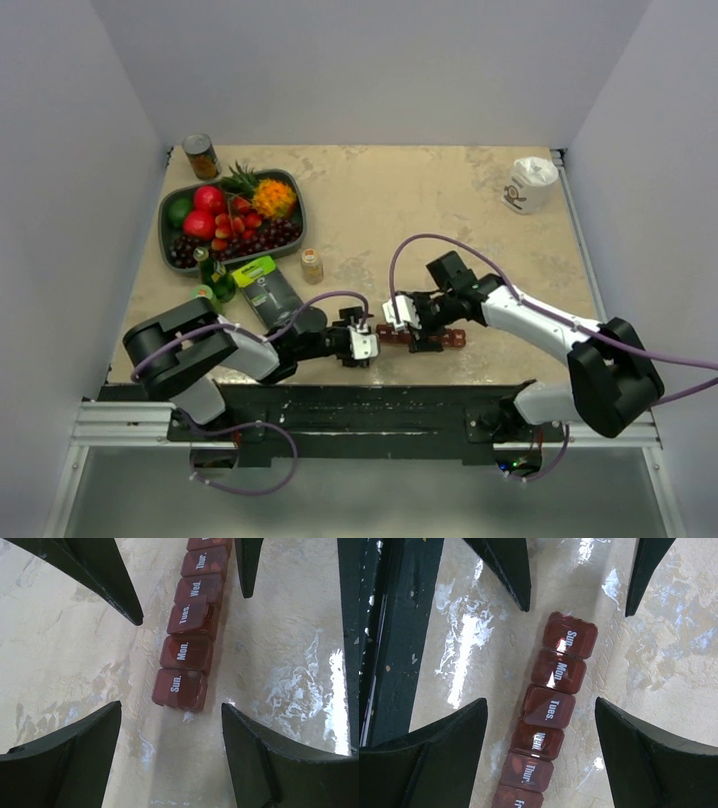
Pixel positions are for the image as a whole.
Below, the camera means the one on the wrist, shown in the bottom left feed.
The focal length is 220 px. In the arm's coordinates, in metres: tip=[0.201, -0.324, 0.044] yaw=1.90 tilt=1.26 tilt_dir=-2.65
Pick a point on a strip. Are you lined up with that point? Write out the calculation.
Strip: at (194, 616)
Where the gripper would land, going straight down: (190, 718)
Gap right in the image ≈ 0.018 m
Gap up in the image ≈ 0.072 m
Image right, in the arm's axes = (cos(yaw), sin(yaw)) = (cos(1.90), sin(1.90)) = (-0.323, 0.946)
Image up, in the arm's axes = (-sin(yaw), cos(yaw)) = (-0.946, -0.323)
Move = gap right × image right + gap up × image up = 0.018 × (-0.323, 0.946) + 0.072 × (-0.946, -0.323) = (-0.074, -0.006) m
Goal = tip + move = (0.201, -0.324) + (-0.074, -0.006) = (0.127, -0.330) m
Length of the move = √((-0.074)² + (-0.006)²) = 0.074 m
Lined up (within 0.02 m)? 0.074 ≥ 0.02, so no
